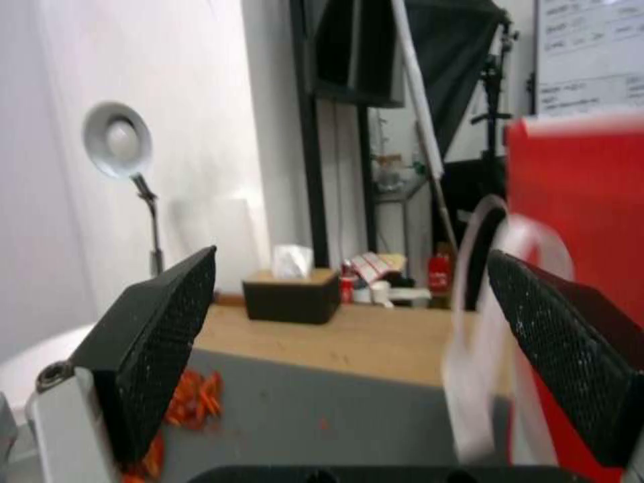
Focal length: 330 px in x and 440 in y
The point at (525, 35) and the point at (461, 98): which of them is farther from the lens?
point at (525, 35)
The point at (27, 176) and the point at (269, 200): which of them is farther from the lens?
point at (27, 176)
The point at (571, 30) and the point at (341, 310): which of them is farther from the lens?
point at (571, 30)
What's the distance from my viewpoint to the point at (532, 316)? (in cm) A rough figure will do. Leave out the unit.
10
